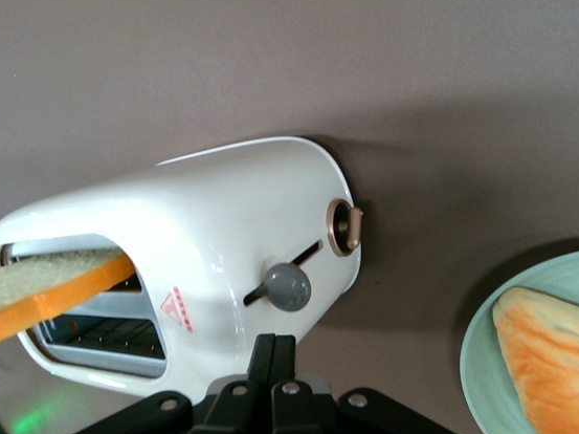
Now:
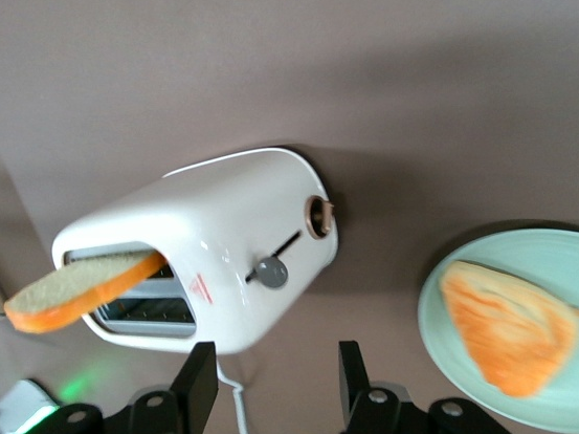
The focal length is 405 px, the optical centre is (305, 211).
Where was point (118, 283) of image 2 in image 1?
[68, 293]
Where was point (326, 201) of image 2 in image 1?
[354, 208]
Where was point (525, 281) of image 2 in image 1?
out of view
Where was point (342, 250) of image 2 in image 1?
[365, 274]
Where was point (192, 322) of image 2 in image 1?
[161, 356]
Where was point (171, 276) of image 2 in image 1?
[138, 288]
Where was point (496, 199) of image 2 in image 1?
[576, 212]
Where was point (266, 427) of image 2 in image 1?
out of view
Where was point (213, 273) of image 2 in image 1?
[199, 284]
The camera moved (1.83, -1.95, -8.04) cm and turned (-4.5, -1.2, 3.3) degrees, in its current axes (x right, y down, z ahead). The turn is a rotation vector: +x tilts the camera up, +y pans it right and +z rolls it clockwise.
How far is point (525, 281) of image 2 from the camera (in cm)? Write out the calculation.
In image 1: out of view, so can't triangulate
Estimated depth ≈ 32.5 cm
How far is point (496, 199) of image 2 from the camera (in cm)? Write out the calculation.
In image 1: (576, 212)
Lens distortion: small
Corrected for the turn = (576, 212) rotated by (4.5, 1.2, -3.3) degrees = (588, 164)
Parallax in x = 588 − 496 = 92 px
Pixels from centre = 588 − 305 = 283 px
Depth = (focal length × move right − pixels from centre × move ahead) / parallax = (405 × 1.83 − 283 × (-8.04)) / 92 = (741.15 − (-2275.32)) / 92 = 3016.47 / 92 = 32.8 cm
